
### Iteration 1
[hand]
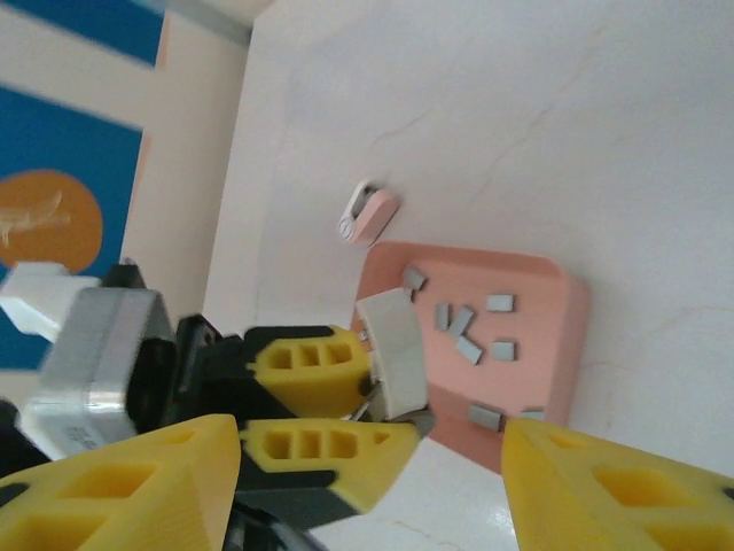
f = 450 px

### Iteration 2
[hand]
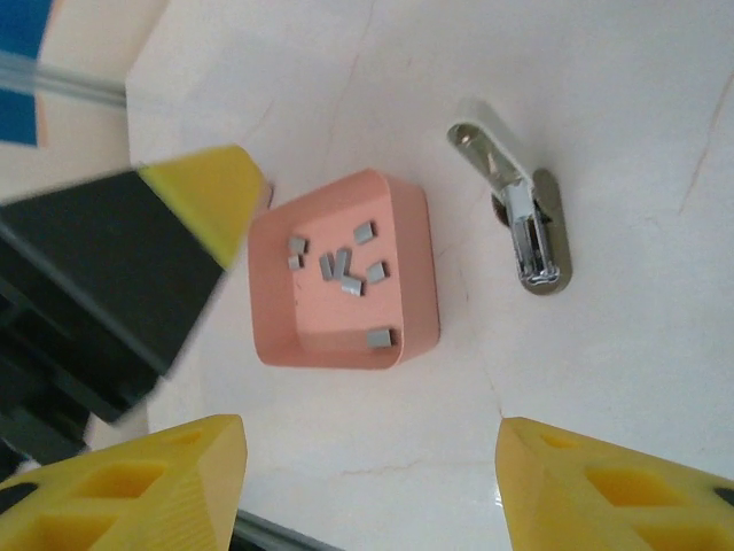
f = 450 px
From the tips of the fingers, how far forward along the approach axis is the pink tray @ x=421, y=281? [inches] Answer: 7.4
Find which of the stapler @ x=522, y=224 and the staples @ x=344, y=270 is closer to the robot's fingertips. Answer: stapler
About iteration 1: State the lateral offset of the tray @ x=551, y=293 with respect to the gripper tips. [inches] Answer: 4.7 to the right
